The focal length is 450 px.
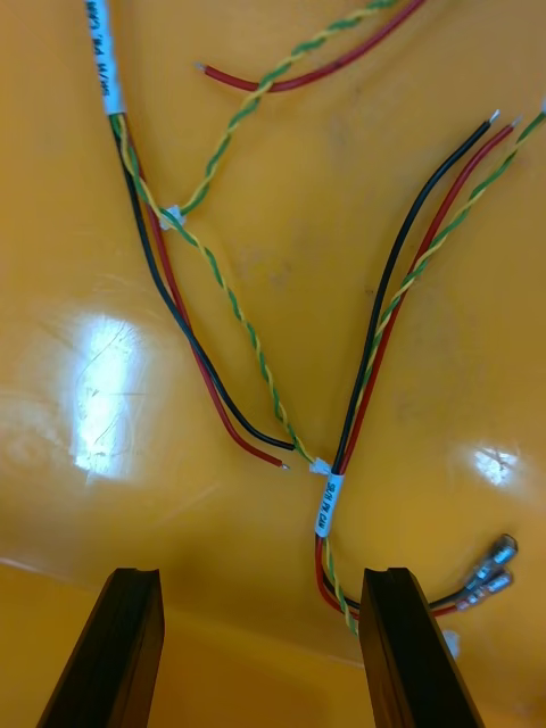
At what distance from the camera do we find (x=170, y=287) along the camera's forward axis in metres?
0.118

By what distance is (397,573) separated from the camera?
0.332 feet

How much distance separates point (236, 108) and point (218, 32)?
15 mm

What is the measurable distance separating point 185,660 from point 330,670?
0.055m

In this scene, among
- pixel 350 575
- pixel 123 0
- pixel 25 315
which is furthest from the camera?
pixel 350 575

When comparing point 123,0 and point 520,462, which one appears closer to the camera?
point 123,0

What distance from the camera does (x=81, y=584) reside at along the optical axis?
158 mm

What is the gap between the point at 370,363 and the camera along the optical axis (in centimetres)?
12.4

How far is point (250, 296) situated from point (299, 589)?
105 mm

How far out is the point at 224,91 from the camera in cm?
10.2

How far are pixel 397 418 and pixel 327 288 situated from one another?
0.145 feet

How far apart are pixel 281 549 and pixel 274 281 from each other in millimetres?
90

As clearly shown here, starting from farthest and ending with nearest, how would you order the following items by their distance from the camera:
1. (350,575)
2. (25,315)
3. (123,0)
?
(350,575), (25,315), (123,0)

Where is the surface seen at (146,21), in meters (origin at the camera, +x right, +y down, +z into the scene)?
(-0.026, -0.075, 0.097)

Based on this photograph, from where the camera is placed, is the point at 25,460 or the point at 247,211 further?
the point at 25,460

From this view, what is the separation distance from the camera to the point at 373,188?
108 mm

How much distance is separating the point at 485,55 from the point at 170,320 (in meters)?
0.096

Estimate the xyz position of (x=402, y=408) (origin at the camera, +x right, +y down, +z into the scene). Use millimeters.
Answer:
(40, 13, 130)

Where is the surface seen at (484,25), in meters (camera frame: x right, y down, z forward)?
(0.048, -0.073, 0.096)

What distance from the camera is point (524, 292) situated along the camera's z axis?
4.58 inches

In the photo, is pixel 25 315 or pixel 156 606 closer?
pixel 156 606

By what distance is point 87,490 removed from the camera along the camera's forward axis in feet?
0.472

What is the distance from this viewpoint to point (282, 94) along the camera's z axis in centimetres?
10.2
